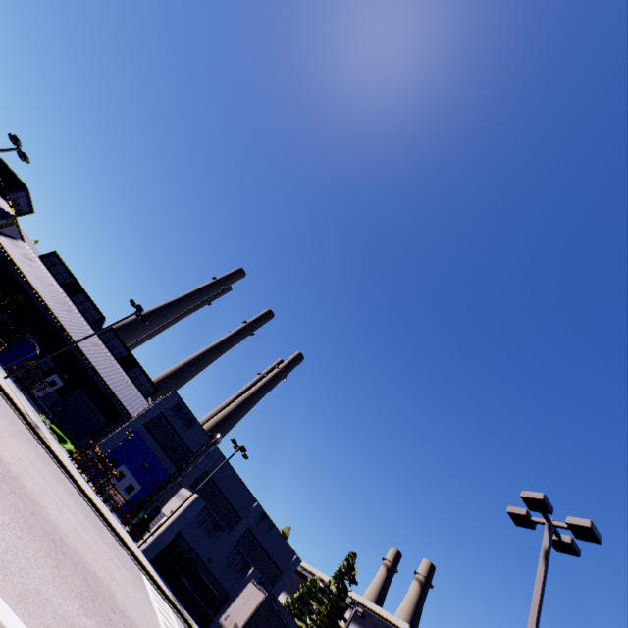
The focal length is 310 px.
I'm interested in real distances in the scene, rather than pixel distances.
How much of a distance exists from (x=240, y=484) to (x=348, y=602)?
51.8 feet

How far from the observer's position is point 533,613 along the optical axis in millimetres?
8547

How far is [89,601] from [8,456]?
19.5ft

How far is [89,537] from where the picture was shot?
1334 centimetres

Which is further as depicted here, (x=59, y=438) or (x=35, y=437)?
(x=59, y=438)

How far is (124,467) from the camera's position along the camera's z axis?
100 ft

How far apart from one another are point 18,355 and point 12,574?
109ft

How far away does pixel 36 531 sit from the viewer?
8.37 meters

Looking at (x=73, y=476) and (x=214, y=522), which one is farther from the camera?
(x=214, y=522)

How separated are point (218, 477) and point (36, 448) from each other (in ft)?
71.0

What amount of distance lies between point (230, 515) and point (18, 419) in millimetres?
24409

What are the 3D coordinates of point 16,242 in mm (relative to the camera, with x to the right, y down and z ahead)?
(-33106, -7908, 34906)

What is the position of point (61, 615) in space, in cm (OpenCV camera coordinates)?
(-511, 611, 636)

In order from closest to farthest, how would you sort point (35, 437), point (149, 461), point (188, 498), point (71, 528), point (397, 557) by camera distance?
point (71, 528)
point (35, 437)
point (188, 498)
point (149, 461)
point (397, 557)

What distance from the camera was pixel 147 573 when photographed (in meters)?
19.5

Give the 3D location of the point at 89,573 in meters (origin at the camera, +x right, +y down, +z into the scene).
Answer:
(-7.07, 8.19, 9.91)

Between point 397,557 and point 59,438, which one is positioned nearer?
point 59,438

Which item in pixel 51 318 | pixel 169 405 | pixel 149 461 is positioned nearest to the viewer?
pixel 149 461

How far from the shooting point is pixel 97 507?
1917cm

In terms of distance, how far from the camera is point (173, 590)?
2267cm

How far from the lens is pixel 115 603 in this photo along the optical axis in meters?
10.1

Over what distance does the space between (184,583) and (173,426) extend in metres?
14.4

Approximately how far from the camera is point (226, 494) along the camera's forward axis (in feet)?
114
